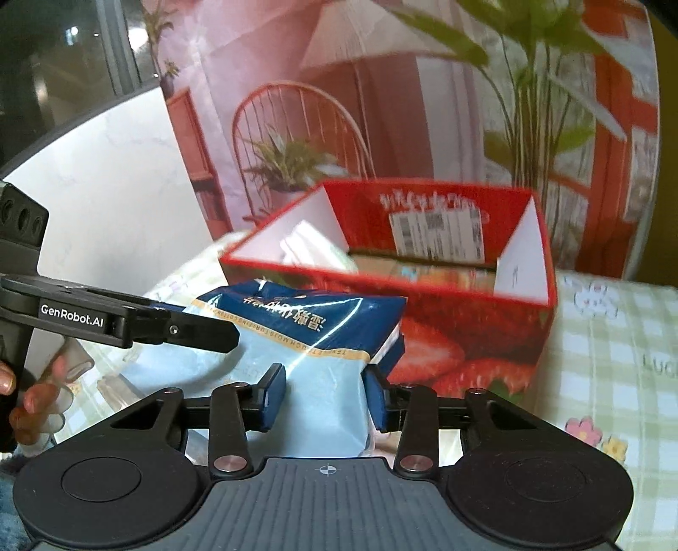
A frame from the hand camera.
Q1. Find the depth of the box at x=466, y=348. Report lengths in m. Use a full sentence.
A1. The box at x=466, y=348 is at a depth of 0.22 m.

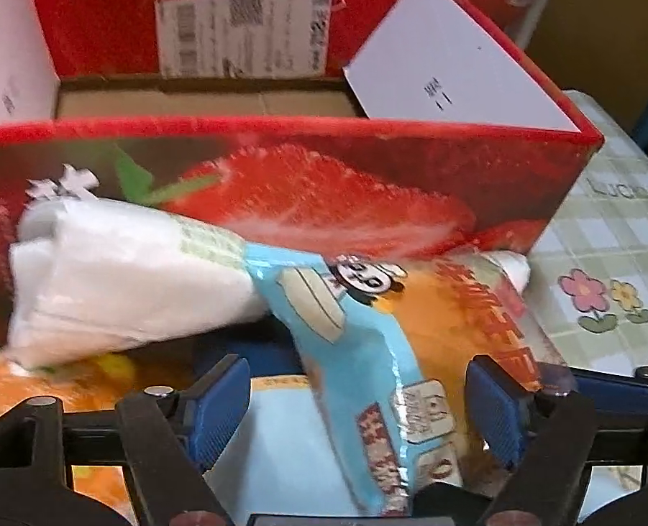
Q2. Find the depth of the empty red box at x=251, y=197. Report lengths in m. Use a full sentence.
A2. The empty red box at x=251, y=197 is at a depth of 0.18 m.

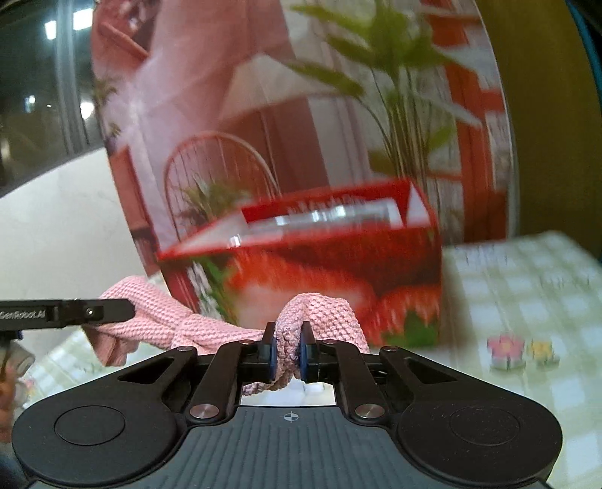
Q3. Find the depth of the checked tablecloth at x=527, y=286. Report lengths in m. Use a full sentence.
A3. The checked tablecloth at x=527, y=286 is at a depth of 0.27 m.

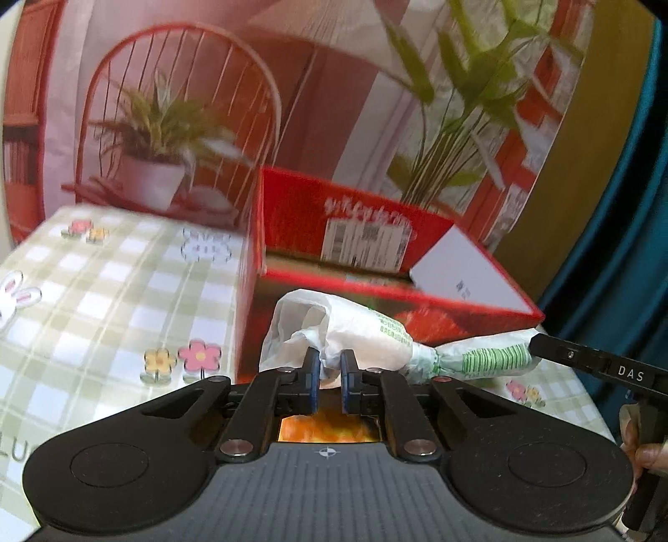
Q4. Find the depth of the tabletop at x=105, y=300. Report lengths in m. Use a full sentence.
A4. The tabletop at x=105, y=300 is at a depth of 0.26 m.

